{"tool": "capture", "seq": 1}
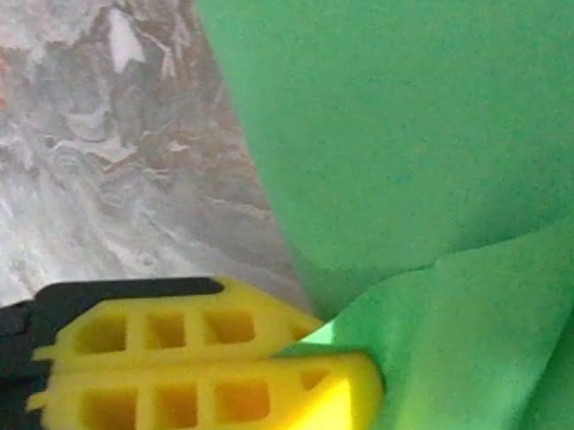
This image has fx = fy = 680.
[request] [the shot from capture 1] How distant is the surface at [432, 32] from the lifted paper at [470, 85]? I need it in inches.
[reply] ~0.4 in
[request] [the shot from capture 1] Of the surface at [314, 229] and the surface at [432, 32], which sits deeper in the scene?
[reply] My answer is the surface at [314, 229].
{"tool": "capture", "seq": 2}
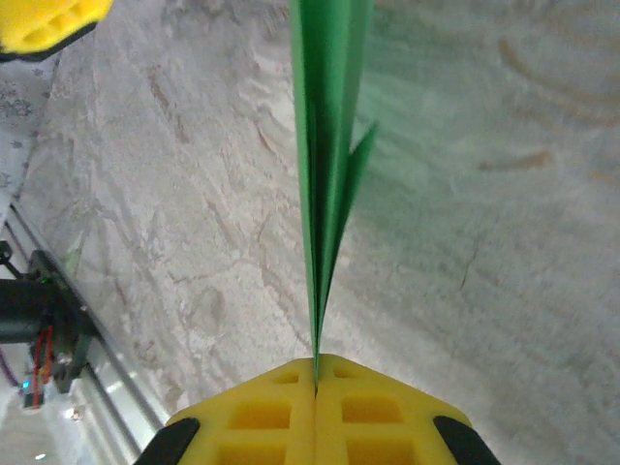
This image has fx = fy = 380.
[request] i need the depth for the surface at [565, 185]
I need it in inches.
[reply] Estimated at 4.8 in.
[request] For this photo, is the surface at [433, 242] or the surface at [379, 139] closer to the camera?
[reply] the surface at [433, 242]
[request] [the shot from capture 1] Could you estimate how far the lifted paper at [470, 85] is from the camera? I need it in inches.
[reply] About 4.2 in.
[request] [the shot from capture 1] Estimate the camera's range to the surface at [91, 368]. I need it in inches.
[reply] Around 5.1 in.
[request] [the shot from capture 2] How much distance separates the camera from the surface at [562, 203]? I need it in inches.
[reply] 4.8 in or so.
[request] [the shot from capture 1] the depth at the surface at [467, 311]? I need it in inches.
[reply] The camera is 4.5 in from the surface at [467, 311].
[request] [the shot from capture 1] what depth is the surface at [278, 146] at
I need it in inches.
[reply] Estimated at 6.0 in.
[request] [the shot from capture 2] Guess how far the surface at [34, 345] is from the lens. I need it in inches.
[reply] 14.8 in from the camera.
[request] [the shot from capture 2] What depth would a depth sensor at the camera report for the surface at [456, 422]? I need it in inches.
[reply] It's about 2.4 in away.
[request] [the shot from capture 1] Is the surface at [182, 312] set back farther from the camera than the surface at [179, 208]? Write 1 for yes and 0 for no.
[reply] 0
